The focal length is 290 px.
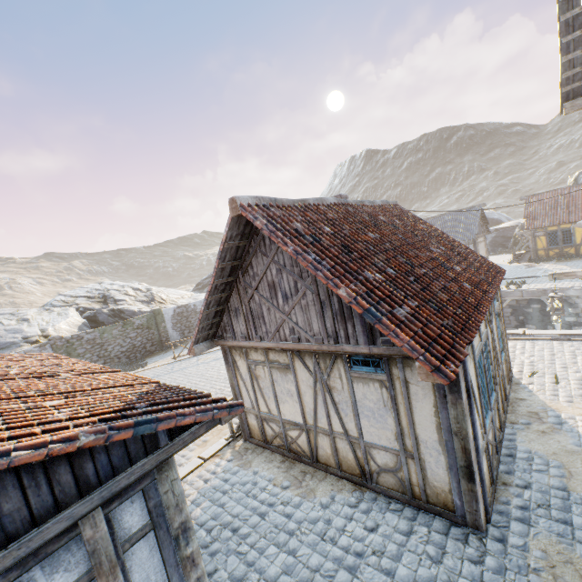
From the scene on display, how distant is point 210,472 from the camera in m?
7.32

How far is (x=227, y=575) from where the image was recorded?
4.75m

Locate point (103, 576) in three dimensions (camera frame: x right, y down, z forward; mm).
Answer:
(-1699, 2579, 2633)

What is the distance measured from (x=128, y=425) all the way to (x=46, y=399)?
1959 mm

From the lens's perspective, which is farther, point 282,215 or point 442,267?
point 442,267

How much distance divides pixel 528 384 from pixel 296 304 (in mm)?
7392

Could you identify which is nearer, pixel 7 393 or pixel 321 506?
pixel 7 393

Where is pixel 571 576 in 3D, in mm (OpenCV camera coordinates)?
(3660, 3732, 3797)

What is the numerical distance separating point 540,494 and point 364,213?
6677 millimetres

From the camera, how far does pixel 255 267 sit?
20.2ft

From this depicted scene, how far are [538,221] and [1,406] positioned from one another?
110 feet

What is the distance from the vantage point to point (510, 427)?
6.64 meters

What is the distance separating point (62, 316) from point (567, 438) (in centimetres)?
2721

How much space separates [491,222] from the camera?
46438mm

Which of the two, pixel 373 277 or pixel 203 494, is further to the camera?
pixel 203 494

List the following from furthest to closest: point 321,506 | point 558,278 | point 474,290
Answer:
point 558,278 > point 474,290 > point 321,506

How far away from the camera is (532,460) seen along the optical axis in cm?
566

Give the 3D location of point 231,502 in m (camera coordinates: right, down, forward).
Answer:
(-1.28, 4.53, 6.23)

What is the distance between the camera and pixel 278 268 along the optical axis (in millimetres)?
5742

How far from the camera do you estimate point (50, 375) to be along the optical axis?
5.87 meters

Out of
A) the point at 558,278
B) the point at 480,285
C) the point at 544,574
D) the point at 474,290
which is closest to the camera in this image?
the point at 544,574

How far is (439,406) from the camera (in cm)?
453

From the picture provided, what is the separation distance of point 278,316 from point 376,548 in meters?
4.18
